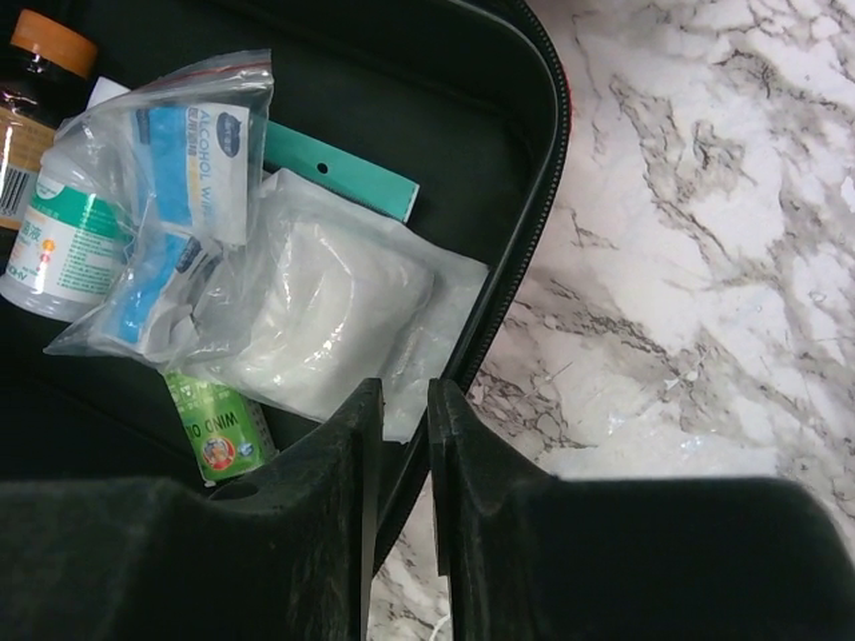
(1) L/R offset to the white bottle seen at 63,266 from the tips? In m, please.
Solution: 0.143m left.
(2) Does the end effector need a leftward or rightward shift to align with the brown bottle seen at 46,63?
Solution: Left.
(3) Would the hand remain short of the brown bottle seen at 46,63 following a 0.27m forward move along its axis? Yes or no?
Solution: No.
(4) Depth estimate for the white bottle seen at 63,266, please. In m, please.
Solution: 0.214m.
